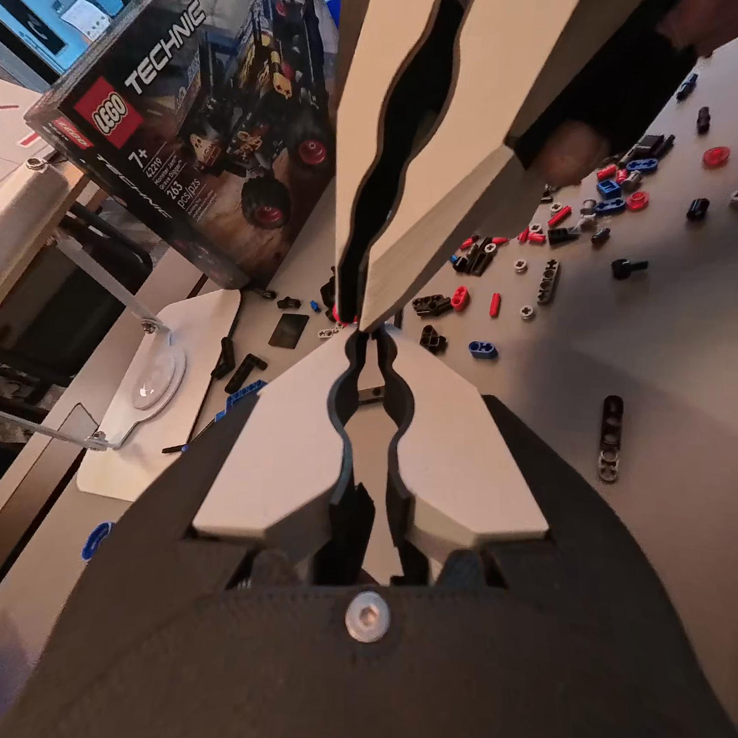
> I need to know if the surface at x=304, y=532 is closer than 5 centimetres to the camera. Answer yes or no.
No.
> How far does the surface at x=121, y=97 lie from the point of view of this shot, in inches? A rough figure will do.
About 10 inches.
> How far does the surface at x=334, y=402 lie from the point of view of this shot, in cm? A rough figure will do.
About 9 centimetres.
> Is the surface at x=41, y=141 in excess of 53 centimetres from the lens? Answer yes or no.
No.
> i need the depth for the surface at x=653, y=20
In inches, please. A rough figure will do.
About 3 inches.
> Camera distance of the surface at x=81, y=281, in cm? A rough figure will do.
About 117 centimetres.
